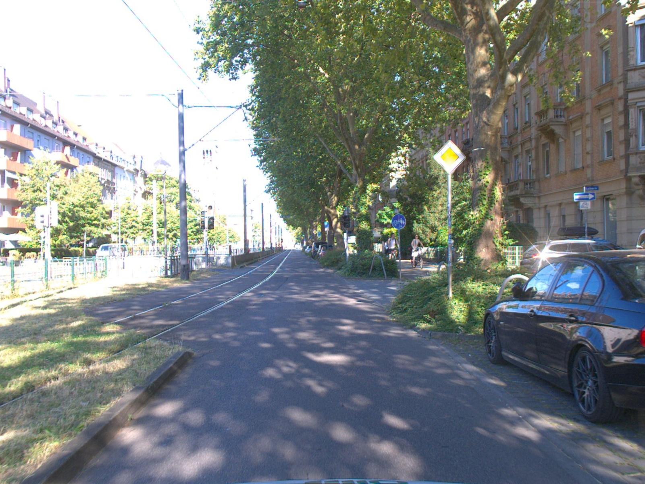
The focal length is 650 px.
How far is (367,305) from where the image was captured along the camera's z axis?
17.6 metres

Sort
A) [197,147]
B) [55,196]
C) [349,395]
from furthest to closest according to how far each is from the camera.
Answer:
[55,196]
[197,147]
[349,395]

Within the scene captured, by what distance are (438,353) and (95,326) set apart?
22.6 feet

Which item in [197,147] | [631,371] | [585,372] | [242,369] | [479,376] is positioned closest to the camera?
[631,371]

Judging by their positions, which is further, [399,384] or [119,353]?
[119,353]

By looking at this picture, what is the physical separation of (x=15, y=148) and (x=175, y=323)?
6535cm

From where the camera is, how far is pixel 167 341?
35.0ft

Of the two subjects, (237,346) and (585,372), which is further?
(237,346)

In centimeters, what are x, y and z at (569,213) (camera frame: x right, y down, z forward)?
(1407, -152, 3706)

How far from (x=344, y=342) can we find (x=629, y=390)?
584cm

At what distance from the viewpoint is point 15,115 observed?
2918 inches

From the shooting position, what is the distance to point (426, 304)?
12306mm

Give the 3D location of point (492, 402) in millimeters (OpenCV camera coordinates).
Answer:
(1684, 1517, 6455)

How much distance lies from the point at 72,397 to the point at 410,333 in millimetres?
6534

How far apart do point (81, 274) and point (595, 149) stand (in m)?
25.4

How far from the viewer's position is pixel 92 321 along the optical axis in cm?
1357

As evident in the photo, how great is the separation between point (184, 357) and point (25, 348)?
11.0 ft

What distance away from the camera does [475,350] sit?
9.66m

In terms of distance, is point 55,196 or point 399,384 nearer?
point 399,384

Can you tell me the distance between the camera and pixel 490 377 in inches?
301

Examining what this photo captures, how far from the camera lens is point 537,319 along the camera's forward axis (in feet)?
22.2

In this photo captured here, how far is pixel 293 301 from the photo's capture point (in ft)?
61.2

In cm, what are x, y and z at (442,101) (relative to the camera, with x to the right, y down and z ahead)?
(492, -550, 2663)
